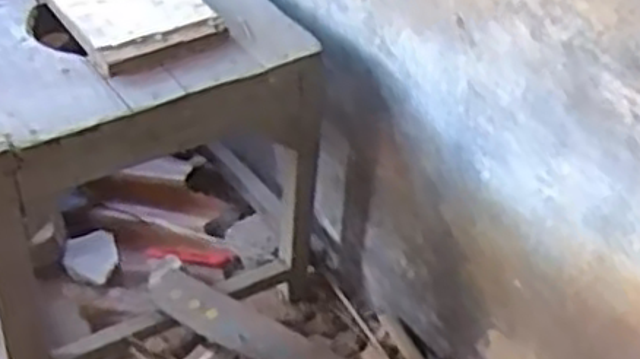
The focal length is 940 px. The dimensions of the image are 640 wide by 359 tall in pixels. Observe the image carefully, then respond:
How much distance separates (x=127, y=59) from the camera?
42.24 inches

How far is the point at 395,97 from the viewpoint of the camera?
116.1 centimetres

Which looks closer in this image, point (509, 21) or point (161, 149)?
point (509, 21)

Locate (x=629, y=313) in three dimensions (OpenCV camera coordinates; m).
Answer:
(0.314, 0.134, 0.978)

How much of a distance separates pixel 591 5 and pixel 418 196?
0.468m

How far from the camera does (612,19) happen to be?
0.819 metres

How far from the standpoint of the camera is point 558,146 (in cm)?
95.5

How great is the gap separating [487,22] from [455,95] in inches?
4.92

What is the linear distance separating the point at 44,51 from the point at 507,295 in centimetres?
63.1

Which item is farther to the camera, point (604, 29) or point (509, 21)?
point (509, 21)

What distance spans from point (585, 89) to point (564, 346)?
1.059 ft

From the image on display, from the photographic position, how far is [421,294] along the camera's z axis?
1295 mm

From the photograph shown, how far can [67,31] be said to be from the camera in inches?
44.18

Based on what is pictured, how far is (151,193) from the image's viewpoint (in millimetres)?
1527

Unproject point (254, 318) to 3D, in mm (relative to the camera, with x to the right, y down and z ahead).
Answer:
(-88, 186, 1290)

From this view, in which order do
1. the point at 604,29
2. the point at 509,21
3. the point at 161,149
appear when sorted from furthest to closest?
the point at 161,149, the point at 509,21, the point at 604,29

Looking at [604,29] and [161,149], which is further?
[161,149]

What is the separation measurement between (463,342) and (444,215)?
0.556ft

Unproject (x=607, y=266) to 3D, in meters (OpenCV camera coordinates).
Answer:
(0.291, 0.087, 0.970)

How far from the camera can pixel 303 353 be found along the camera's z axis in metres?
1.264

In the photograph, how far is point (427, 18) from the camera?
103.6 centimetres

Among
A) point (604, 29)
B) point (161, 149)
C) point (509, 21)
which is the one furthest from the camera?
point (161, 149)

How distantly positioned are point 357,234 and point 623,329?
0.473 metres
